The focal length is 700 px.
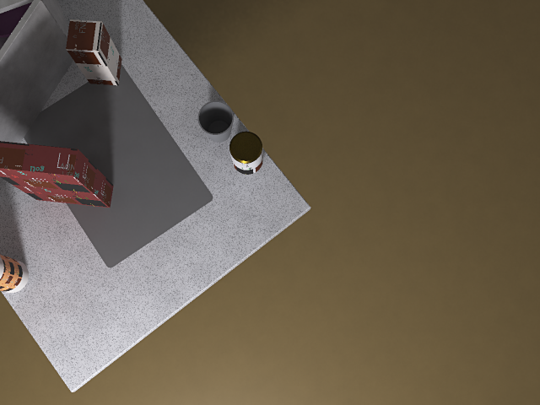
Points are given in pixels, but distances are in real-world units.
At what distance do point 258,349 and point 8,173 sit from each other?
1148 millimetres

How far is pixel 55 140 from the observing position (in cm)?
167.2

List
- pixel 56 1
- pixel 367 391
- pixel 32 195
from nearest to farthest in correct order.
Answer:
pixel 32 195 → pixel 56 1 → pixel 367 391

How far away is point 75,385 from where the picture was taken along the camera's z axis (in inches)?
61.22

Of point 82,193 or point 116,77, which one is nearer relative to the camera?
point 82,193

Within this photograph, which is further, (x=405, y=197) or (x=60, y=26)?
(x=405, y=197)

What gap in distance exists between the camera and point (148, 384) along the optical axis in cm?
225.3

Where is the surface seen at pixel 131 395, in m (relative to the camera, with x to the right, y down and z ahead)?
(-0.446, 0.620, 2.246)

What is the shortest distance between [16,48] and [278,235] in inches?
44.94

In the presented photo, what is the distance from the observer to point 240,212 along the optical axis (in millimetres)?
1633

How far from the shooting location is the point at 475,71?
8.088 ft

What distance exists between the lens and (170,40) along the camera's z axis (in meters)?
1.723

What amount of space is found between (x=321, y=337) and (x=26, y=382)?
963 millimetres

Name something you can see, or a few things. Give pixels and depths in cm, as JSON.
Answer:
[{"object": "cup", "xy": [216, 121], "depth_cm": 167.5}, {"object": "can", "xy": [246, 153], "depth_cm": 154.8}]

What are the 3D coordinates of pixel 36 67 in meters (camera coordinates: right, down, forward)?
(-0.523, -0.302, 1.565)

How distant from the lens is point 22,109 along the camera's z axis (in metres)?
1.598

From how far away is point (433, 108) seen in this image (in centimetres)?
243.8

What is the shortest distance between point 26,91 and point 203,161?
0.429 meters
